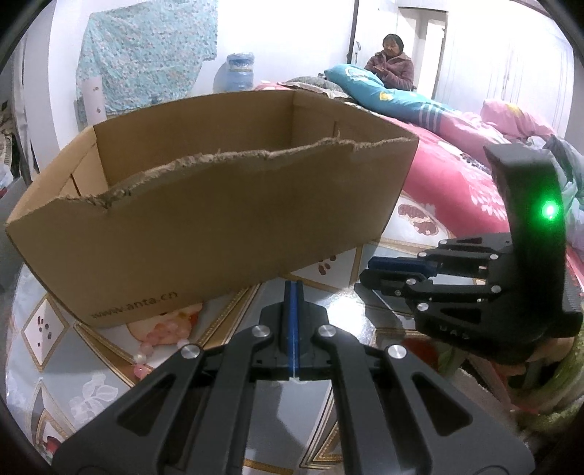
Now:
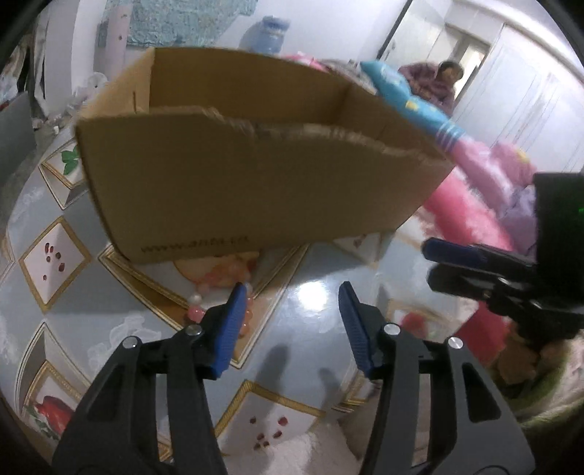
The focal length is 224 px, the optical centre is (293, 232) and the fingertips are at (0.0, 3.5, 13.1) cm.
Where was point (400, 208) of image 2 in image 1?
[373, 211]
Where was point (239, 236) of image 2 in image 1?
[168, 293]
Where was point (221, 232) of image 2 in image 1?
[149, 293]
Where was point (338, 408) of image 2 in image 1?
[309, 466]
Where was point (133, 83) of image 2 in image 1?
[63, 169]
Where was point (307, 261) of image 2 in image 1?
[256, 305]
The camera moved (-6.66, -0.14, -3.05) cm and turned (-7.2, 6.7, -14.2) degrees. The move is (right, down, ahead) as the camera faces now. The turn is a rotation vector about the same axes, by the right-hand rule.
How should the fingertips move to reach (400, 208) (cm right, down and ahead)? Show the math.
Same point in image 1: (373, 211)
Lens distortion: too large to triangulate
Depth by eye ≈ 20.7 cm
Right of the camera ≈ 10.8 cm
Down from the camera ≈ -2.4 cm
Offset = (right, down, depth) - fingertips = (10.8, -2.4, 20.7) - (0.0, 3.5, 13.1) = (10.8, -5.9, 7.6) cm
If I closed now, would that point be between the fingertips? no
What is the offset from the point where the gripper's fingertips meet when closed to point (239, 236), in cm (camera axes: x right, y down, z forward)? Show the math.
Same point in image 1: (168, 293)
Lens distortion: too large to triangulate
Depth by eye ≈ 14.8 cm
Right of the camera = (x - centre x) × depth / focal length = (239 - 293) × 14.8 / 224 = -3.6 cm
Down from the camera = (y - centre y) × depth / focal length = (236 - 232) × 14.8 / 224 = 0.3 cm
Offset = (right, down, depth) - fingertips = (-3.6, 0.3, 14.8) - (0.0, 3.5, 13.1) = (-3.6, -3.2, 1.7) cm
If I closed now, would that point be between the fingertips? no
